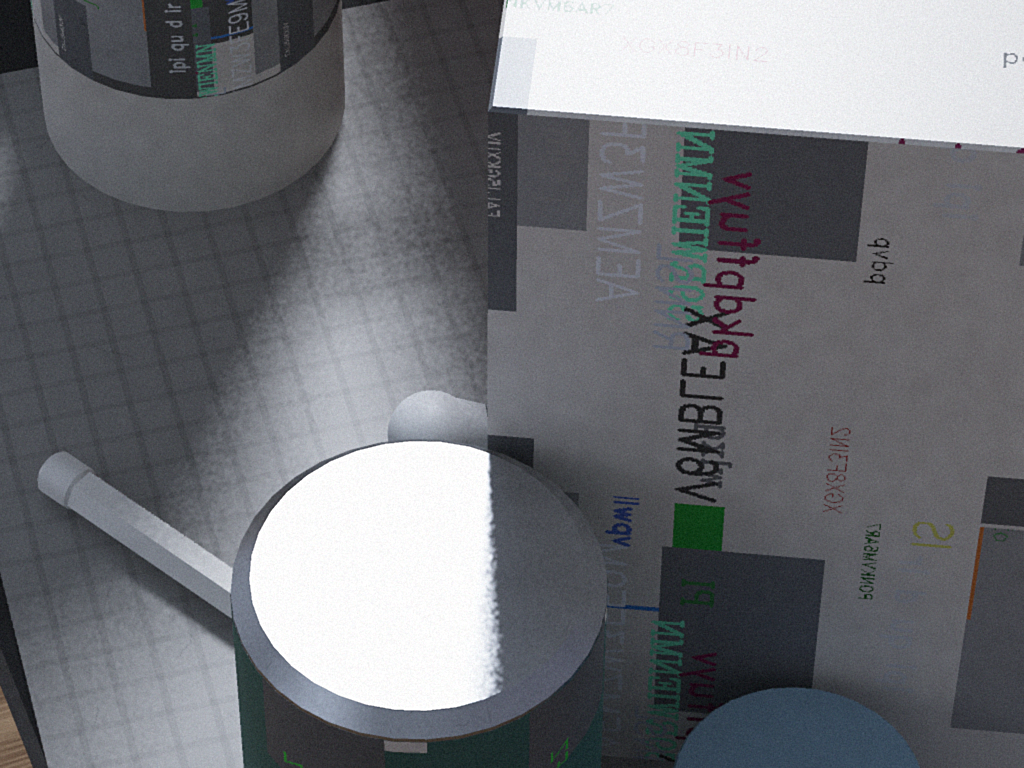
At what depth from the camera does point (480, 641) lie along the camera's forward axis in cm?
79.7

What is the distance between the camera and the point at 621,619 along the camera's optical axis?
87.4 cm

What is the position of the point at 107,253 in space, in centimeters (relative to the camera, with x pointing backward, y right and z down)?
(-100.9, -9.9, -3.2)

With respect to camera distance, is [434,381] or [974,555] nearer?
[974,555]

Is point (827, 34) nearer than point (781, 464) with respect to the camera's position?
Yes

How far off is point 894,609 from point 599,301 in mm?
110

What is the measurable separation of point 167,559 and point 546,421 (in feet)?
0.473

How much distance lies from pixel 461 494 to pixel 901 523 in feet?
0.300

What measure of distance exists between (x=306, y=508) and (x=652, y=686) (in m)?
0.110

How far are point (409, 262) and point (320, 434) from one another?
0.058m

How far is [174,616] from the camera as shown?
938 millimetres

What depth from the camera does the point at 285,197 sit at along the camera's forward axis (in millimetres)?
1021

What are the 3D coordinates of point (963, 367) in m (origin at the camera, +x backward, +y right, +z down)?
(-0.801, 0.087, -0.003)

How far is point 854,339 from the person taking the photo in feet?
2.617

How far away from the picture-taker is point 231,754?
91.4 centimetres

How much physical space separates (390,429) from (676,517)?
0.127 metres

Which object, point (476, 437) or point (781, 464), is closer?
point (781, 464)

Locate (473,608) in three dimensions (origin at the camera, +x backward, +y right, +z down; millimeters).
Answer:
(-802, -7, 44)

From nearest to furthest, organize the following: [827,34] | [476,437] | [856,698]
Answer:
1. [827,34]
2. [856,698]
3. [476,437]

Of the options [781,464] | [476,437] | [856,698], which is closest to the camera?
[781,464]

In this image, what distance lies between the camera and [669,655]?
2.894 ft

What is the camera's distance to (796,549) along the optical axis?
0.850 metres

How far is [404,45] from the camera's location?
1055 mm
